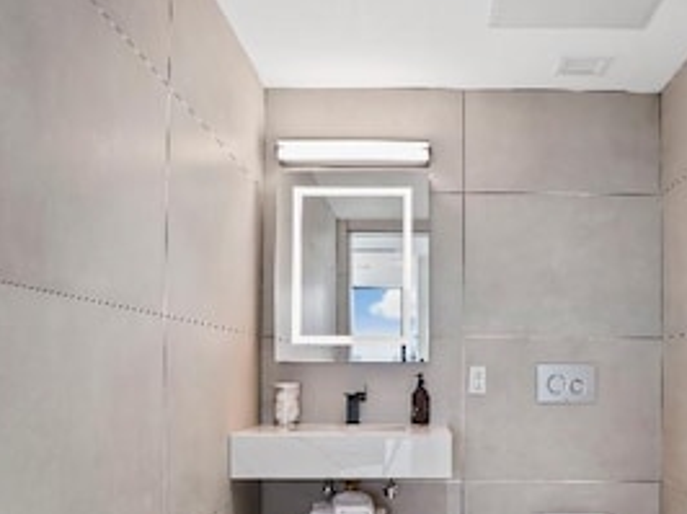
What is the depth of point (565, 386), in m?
3.58
